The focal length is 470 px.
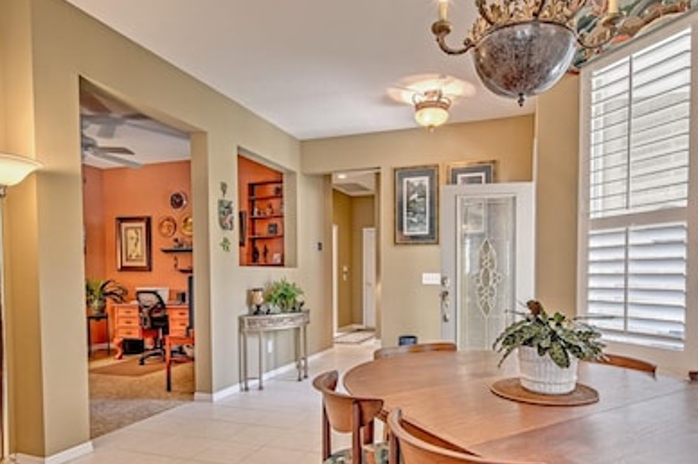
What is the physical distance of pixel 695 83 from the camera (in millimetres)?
2198

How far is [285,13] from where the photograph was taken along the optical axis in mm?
3267

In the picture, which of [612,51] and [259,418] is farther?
[259,418]

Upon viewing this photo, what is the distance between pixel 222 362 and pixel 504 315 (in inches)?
107

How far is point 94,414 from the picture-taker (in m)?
3.90

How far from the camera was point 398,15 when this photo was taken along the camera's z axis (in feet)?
10.6

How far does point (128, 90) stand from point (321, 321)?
377 centimetres

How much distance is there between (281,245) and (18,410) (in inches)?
138

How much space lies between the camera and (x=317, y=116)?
524 cm

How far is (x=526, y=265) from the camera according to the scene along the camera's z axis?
4.25m

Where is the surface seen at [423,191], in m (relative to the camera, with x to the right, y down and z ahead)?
(0.90, -0.44, 5.53)

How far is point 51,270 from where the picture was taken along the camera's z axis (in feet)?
9.74

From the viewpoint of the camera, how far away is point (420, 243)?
18.2ft

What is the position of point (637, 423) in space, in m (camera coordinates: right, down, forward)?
(0.82, 0.54, 1.21)

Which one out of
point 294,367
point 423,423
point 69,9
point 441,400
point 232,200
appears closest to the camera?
point 423,423

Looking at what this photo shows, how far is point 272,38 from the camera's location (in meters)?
3.60

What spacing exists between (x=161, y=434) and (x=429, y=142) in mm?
4025

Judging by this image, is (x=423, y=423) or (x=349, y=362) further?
(x=349, y=362)

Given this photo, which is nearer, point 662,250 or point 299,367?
point 662,250

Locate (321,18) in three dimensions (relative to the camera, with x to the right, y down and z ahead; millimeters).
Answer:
(-164, -1379, 3316)

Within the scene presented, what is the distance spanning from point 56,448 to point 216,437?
0.95 m

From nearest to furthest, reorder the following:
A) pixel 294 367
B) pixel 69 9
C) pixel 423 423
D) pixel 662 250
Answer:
pixel 423 423 → pixel 662 250 → pixel 69 9 → pixel 294 367

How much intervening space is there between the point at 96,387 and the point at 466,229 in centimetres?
407
